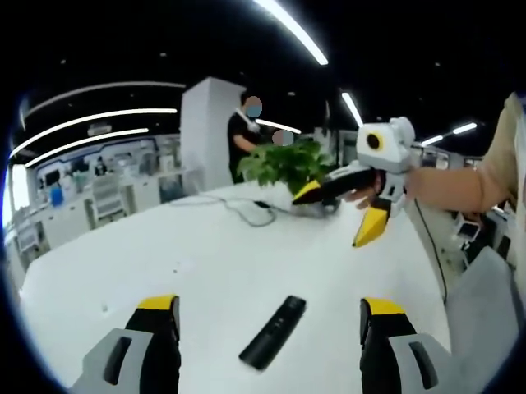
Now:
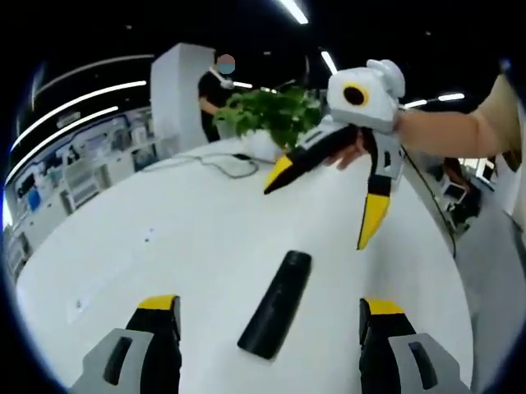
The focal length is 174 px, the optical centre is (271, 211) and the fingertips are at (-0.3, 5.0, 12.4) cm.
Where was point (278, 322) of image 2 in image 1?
[272, 345]
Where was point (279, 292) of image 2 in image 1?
[276, 325]
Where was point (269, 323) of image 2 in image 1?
[265, 345]
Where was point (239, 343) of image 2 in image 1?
[240, 355]
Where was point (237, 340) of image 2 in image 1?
[239, 353]
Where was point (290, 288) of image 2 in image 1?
[285, 323]
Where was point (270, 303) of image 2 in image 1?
[267, 332]
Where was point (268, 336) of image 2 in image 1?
[263, 354]
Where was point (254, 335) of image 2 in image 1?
[253, 351]
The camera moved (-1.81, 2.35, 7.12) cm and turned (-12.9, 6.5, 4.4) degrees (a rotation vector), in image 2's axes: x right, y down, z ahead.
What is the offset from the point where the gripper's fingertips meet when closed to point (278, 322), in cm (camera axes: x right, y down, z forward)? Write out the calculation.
Match in image 1: (272, 345)
Lens distortion: too large to triangulate
Depth by eye ≈ 15.8 cm
Right of the camera ≈ 0.7 cm
Down from the camera ≈ 11.9 cm
From the fingertips = (right, down, depth) - fingertips = (0.7, 11.9, 15.8) - (-0.3, 5.0, 12.4) = (1.0, 6.9, 3.4) cm
Between the fingers? no
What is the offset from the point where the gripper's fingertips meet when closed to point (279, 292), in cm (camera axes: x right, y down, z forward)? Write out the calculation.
Match in image 1: (276, 325)
Lens distortion: too large to triangulate
Depth by eye ≈ 19.0 cm
Right of the camera ≈ 0.9 cm
Down from the camera ≈ 9.6 cm
From the fingertips = (right, down, depth) - fingertips = (0.9, 9.6, 19.0) - (-0.3, 5.0, 12.4) = (1.2, 4.6, 6.6) cm
Between the fingers? no
